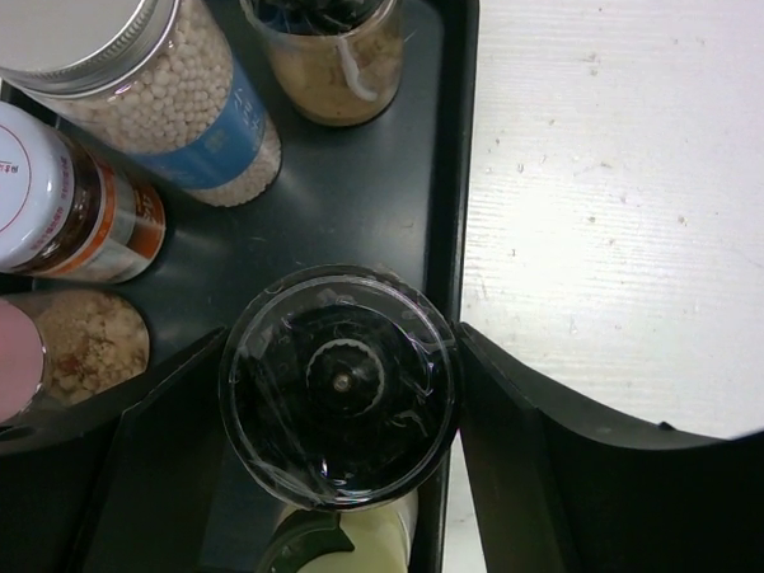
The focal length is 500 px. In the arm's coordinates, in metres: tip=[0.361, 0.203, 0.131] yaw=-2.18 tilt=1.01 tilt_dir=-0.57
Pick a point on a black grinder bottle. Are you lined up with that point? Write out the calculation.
Black grinder bottle: pixel (338, 383)
Spot straight below the gripper: (342, 337)
Offset right in the picture ~ 0.002 m
Offset up in the picture ~ -0.012 m
Picture right, in the arm's axes = (cos(yaw), sin(yaw)) = (cos(-2.18), sin(-2.18)) = (-0.572, -0.820)
Picture up, in the arm's axes = (-sin(yaw), cos(yaw)) = (0.820, -0.572)
Move = offset right * picture right + offset up * picture up = 0.002 * (-0.572, -0.820) + (-0.012) * (0.820, -0.572) = (-0.011, 0.005) m
Target = tip + move = (0.361, 0.203) + (-0.011, 0.005) = (0.350, 0.208) m
Distance to move = sqrt((-0.011)**2 + 0.005**2) = 0.012 m
Lined up (within 0.02 m)? 0.012 < 0.02, so yes
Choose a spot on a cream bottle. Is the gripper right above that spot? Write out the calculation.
Cream bottle: pixel (338, 546)
Spot straight below the gripper: (342, 337)
Offset right in the picture ~ -0.002 m
Offset up in the picture ~ -0.062 m
Picture right, in the arm's axes = (cos(yaw), sin(yaw)) = (cos(-2.18), sin(-2.18)) = (-0.572, -0.820)
Picture up, in the arm's axes = (-sin(yaw), cos(yaw)) = (0.820, -0.572)
Move = offset right * picture right + offset up * picture up = -0.002 * (-0.572, -0.820) + (-0.062) * (0.820, -0.572) = (-0.050, 0.037) m
Target = tip + move = (0.361, 0.203) + (-0.050, 0.037) = (0.311, 0.240) m
Distance to move = sqrt((-0.050)**2 + 0.037**2) = 0.062 m
Lined up (within 0.02 m)? 0.062 >= 0.02, so no
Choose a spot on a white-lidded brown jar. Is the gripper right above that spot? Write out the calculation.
White-lidded brown jar: pixel (8, 192)
Spot straight below the gripper: (342, 337)
Offset right in the picture ~ -0.119 m
Offset up in the picture ~ 0.051 m
Picture right, in the arm's axes = (cos(yaw), sin(yaw)) = (cos(-2.18), sin(-2.18)) = (-0.572, -0.820)
Picture up, in the arm's axes = (-sin(yaw), cos(yaw)) = (0.820, -0.572)
Move = offset right * picture right + offset up * picture up = -0.119 * (-0.572, -0.820) + 0.051 * (0.820, -0.572) = (0.110, 0.068) m
Target = tip + move = (0.361, 0.203) + (0.110, 0.068) = (0.471, 0.271) m
Distance to move = sqrt(0.110**2 + 0.068**2) = 0.129 m
Lined up (within 0.02 m)? 0.129 >= 0.02, so no
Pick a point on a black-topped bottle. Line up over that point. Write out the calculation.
Black-topped bottle: pixel (326, 27)
Spot straight below the gripper: (342, 337)
Offset right in the picture ~ -0.006 m
Offset up in the picture ~ 0.108 m
Picture right, in the arm's axes = (cos(yaw), sin(yaw)) = (cos(-2.18), sin(-2.18)) = (-0.572, -0.820)
Picture up, in the arm's axes = (-sin(yaw), cos(yaw)) = (0.820, -0.572)
Move = offset right * picture right + offset up * picture up = -0.006 * (-0.572, -0.820) + 0.108 * (0.820, -0.572) = (0.092, -0.057) m
Target = tip + move = (0.361, 0.203) + (0.092, -0.057) = (0.453, 0.146) m
Distance to move = sqrt(0.092**2 + (-0.057)**2) = 0.108 m
Lined up to begin with (within 0.02 m)? 0.108 >= 0.02, so no
